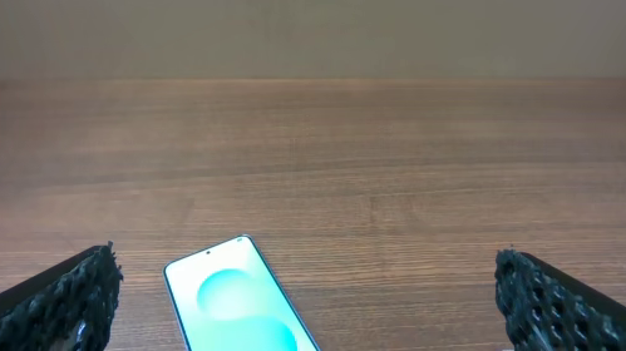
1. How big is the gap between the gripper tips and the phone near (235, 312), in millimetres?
203 millimetres
